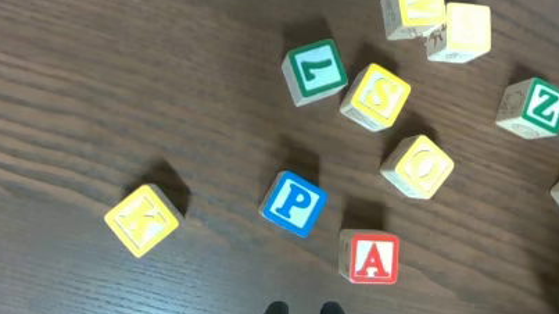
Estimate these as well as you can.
Q1. i wonder if the blue block at (294, 202) is wider than 0.82 inches
Write 1 for yes and 0 for no.
A1. 1

